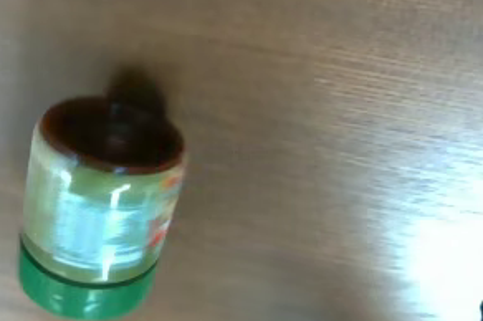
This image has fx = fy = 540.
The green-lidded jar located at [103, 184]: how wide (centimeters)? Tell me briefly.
About 6.0 centimetres, judging by the image.
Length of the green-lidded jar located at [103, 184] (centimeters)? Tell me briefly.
Looks like 9.5 centimetres.
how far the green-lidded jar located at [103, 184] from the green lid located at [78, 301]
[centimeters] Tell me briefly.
Estimated: 5.8 centimetres.
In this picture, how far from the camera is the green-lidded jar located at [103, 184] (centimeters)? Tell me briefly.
Around 20.3 centimetres.
